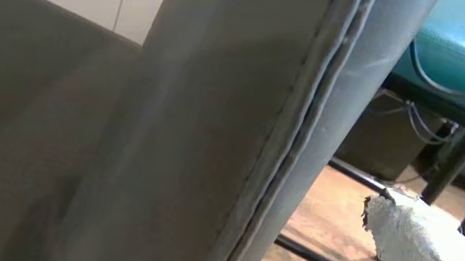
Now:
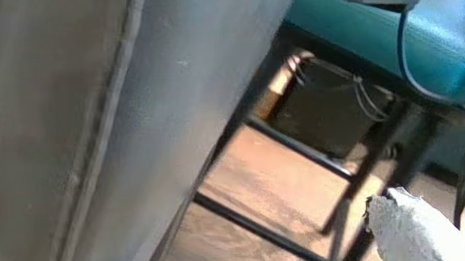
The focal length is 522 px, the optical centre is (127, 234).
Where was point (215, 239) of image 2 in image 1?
out of view
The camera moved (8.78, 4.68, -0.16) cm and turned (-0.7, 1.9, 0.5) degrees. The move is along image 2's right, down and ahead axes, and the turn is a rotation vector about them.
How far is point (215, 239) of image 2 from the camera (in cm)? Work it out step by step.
Same point in image 1: out of view, so can't triangulate
Depth by eye ≈ 122.8 cm
